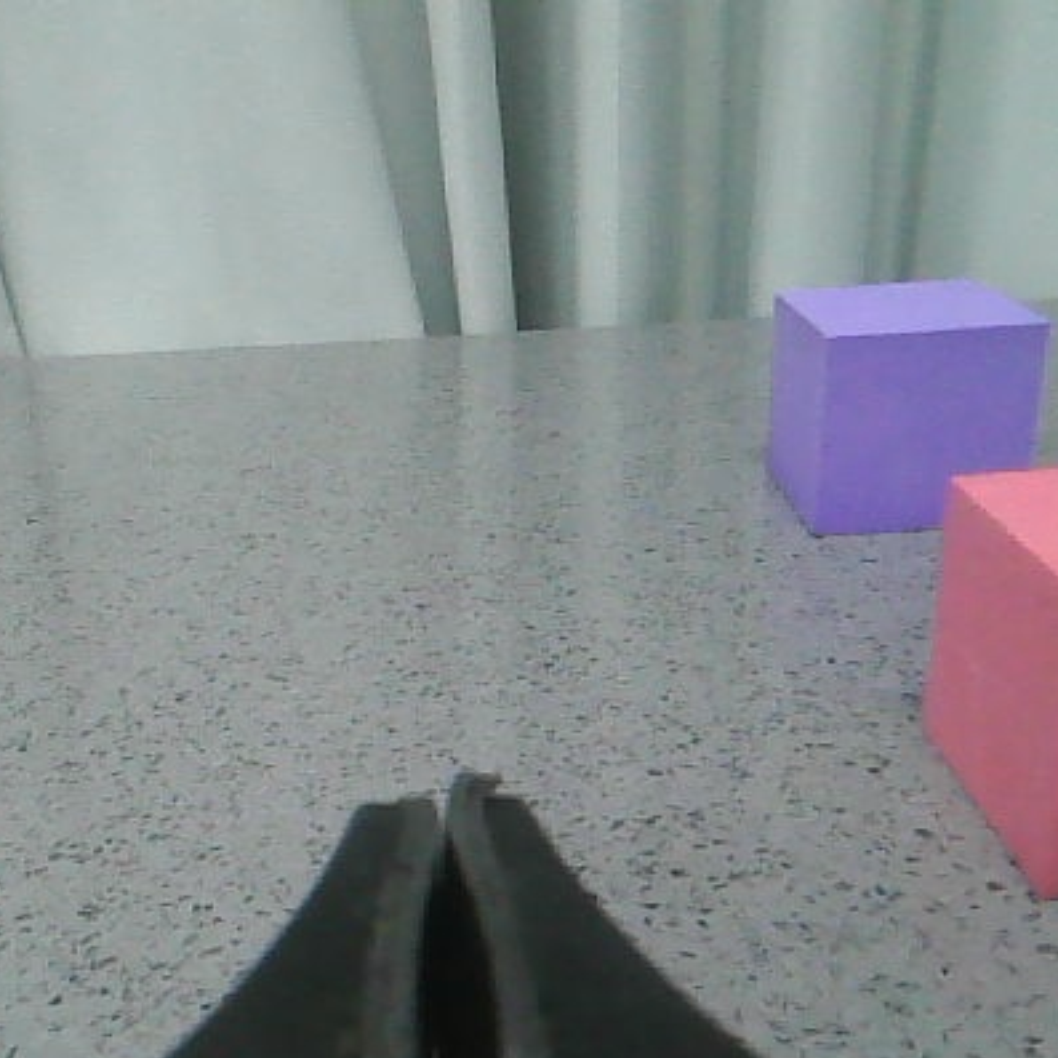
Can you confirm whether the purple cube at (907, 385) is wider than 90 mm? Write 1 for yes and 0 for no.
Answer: 0
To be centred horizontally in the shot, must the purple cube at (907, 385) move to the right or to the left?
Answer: Left
